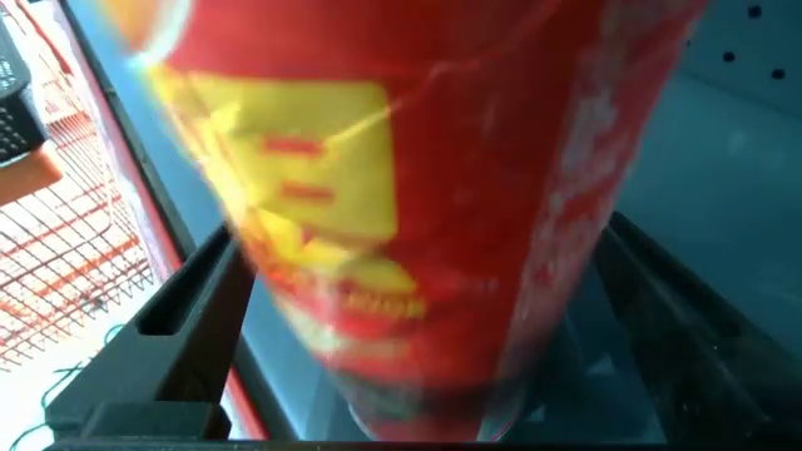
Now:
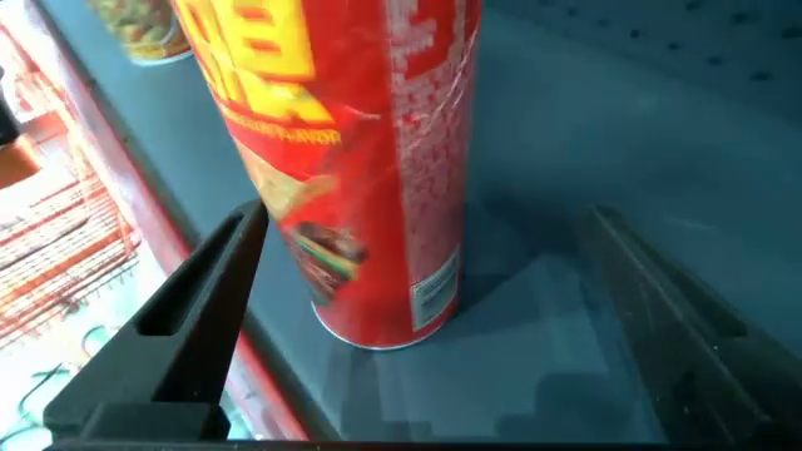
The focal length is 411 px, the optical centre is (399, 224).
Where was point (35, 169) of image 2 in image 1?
[58, 176]
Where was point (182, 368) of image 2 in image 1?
on the gripper
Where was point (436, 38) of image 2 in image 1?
[620, 161]
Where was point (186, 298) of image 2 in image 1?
on the gripper
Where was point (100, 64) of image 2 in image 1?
[121, 76]
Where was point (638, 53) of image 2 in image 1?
[728, 81]
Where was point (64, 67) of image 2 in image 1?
[84, 78]
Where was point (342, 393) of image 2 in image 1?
out of view
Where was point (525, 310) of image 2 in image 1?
[607, 415]
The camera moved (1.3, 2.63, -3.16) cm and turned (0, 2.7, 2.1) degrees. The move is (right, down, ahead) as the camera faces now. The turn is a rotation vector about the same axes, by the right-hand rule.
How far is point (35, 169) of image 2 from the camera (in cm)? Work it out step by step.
Same point in image 1: (58, 176)
Lens distortion: small
With the camera's turn undone = (58, 176) rotated by (0, -2.7, -2.1) degrees = (22, 187)
Parallax in y = 187 − 169 = 18 px
Pixels from centre = 187 − 224 = -37 px
Depth = (focal length × move down − pixels from centre × move ahead) / parallax = (411 × 2.63 − (-37) × (-3.16)) / 18 = (1080.93 − 116.92) / 18 = 964.01 / 18 = 53.6 cm
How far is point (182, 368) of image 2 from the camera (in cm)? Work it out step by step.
Same point in image 1: it moves with the camera, so can't triangulate
Estimated depth ≈ 7.2 cm
